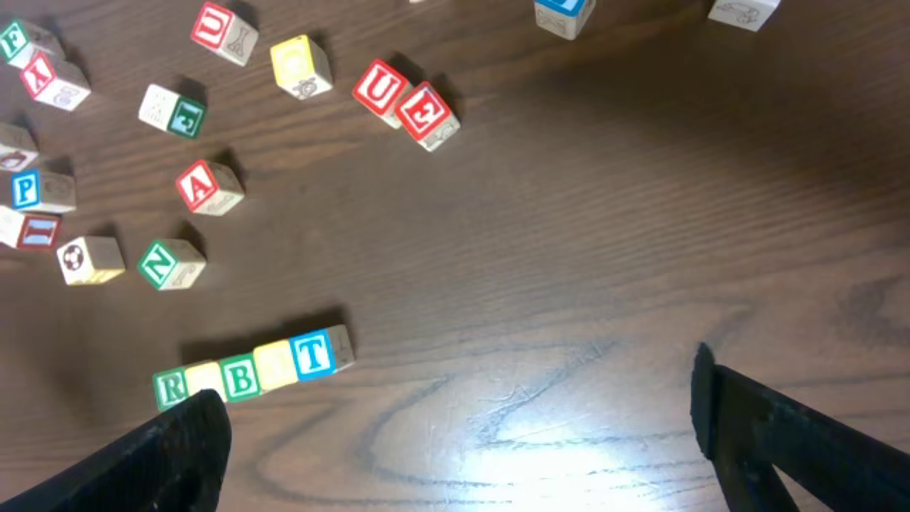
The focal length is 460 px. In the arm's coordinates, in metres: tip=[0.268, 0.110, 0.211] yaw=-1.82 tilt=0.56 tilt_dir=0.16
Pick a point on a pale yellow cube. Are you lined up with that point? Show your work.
Pale yellow cube: pixel (276, 370)
Going straight down, the gripper lands at: (532, 334)
Gap right in the picture ≈ -0.171 m
Gap up in the picture ≈ -0.027 m
Picture right, in the arm's axes = (cos(yaw), sin(yaw)) = (cos(-1.82), sin(-1.82)) = (-0.247, -0.969)
Picture up, in the arm's axes = (-sin(yaw), cos(yaw)) = (0.969, -0.247)
Move = gap right * picture right + gap up * picture up = -0.171 * (-0.247, -0.969) + (-0.027) * (0.969, -0.247) = (0.016, 0.172) m
Target = tip + move = (0.268, 0.110) + (0.016, 0.172) = (0.284, 0.282) m
Length of the move = sqrt(0.016^2 + 0.172^2) = 0.173 m
Lined up (within 0.02 m)? 0.173 >= 0.02, so no
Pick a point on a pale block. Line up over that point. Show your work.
Pale block: pixel (90, 256)
Going straight down, the gripper lands at: (532, 334)
Gap right in the picture ≈ -0.341 m
Gap up in the picture ≈ 0.053 m
Picture right, in the arm's axes = (cos(yaw), sin(yaw)) = (cos(-1.82), sin(-1.82)) = (-0.247, -0.969)
Picture up, in the arm's axes = (-sin(yaw), cos(yaw)) = (0.969, -0.247)
Move = gap right * picture right + gap up * picture up = -0.341 * (-0.247, -0.969) + 0.053 * (0.969, -0.247) = (0.136, 0.317) m
Target = tip + move = (0.268, 0.110) + (0.136, 0.317) = (0.404, 0.427) m
Length of the move = sqrt(0.136^2 + 0.317^2) = 0.345 m
Lined up already (within 0.02 m)? 0.345 >= 0.02, so no
